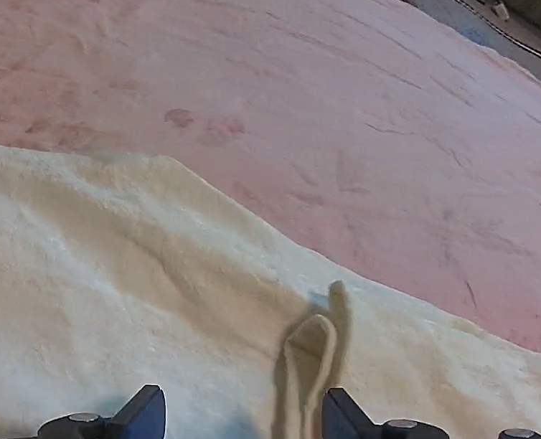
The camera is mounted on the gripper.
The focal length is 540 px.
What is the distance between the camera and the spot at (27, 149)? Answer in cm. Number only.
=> 23
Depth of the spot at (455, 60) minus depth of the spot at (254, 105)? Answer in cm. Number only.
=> 26
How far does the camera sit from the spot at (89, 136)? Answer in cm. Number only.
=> 26
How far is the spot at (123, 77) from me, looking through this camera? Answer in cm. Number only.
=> 30
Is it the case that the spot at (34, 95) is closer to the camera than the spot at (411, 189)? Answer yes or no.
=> yes
